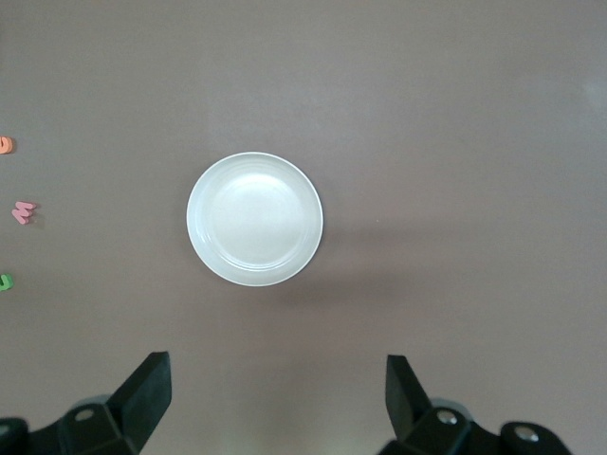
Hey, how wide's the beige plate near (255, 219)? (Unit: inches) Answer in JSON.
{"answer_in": 7.8}

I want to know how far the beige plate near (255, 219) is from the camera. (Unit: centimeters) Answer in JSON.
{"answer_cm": 55.2}

